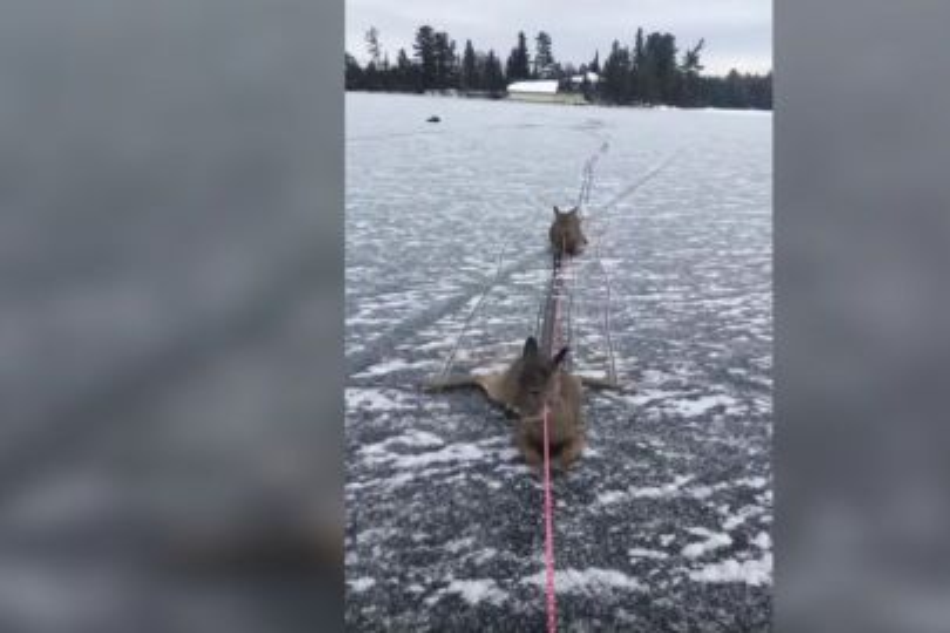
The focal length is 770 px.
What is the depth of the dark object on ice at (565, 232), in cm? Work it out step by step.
Edges: (569, 208), (569, 257)
True span ≈ 33.4 cm
Span in pixels = 257 - 208 = 49 px
Distance from the camera = focal length · true span / span in pixels = 770 · 33.4 / 49 = 524.9 cm
